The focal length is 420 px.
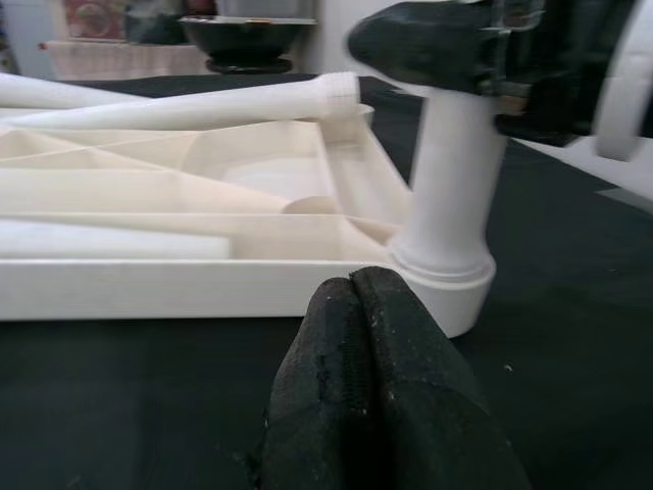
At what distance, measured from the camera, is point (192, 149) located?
0.375 metres

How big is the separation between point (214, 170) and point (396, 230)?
216 millimetres

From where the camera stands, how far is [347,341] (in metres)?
0.068

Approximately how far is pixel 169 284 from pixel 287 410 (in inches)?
6.36

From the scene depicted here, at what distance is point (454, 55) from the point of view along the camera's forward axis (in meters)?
0.144

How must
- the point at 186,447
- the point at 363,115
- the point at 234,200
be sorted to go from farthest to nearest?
the point at 363,115, the point at 234,200, the point at 186,447

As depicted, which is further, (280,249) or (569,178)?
(569,178)

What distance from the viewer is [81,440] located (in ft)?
0.540

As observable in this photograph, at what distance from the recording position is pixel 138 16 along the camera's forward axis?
1.280 m

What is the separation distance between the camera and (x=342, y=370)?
0.206 feet

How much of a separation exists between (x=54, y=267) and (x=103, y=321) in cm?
3.9

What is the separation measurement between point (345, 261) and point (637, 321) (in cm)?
18.0

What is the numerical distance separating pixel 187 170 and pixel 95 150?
0.233 feet

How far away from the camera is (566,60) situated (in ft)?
0.417

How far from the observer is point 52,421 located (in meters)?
0.172

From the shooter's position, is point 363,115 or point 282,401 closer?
point 282,401

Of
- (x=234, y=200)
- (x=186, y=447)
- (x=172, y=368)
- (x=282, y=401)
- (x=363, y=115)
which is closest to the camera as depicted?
(x=282, y=401)

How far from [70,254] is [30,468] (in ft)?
0.320

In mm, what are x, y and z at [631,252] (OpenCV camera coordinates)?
(233, 6, 318)

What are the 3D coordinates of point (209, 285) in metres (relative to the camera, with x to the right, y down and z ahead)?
(-0.061, 0.020, 0.208)

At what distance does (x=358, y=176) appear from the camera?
395 mm

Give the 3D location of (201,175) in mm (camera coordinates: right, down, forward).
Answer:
(-115, -62, 369)
